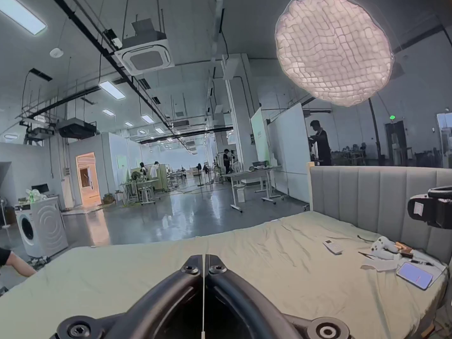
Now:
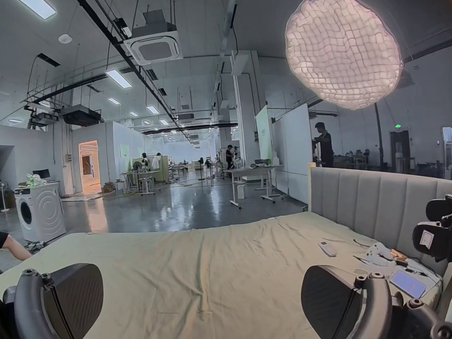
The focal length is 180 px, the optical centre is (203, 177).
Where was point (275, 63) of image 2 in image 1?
[266, 64]
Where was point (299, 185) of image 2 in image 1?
[298, 184]
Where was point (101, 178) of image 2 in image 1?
[100, 189]
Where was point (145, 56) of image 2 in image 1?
[137, 66]
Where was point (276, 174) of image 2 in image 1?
[275, 175]
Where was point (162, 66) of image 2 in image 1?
[154, 74]
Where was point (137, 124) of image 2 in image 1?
[133, 133]
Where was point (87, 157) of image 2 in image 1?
[85, 170]
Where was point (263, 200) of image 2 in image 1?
[263, 202]
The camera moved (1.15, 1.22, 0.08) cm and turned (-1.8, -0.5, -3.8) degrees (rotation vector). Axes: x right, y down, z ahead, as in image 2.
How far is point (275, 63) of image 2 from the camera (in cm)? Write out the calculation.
Match in image 1: (266, 64)
Lens distortion: too large to triangulate
Depth by eye ≈ 605.9 cm
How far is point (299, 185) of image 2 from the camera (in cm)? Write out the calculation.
Match in image 1: (298, 184)
Lens distortion: too large to triangulate
Depth by eye ≈ 320.1 cm
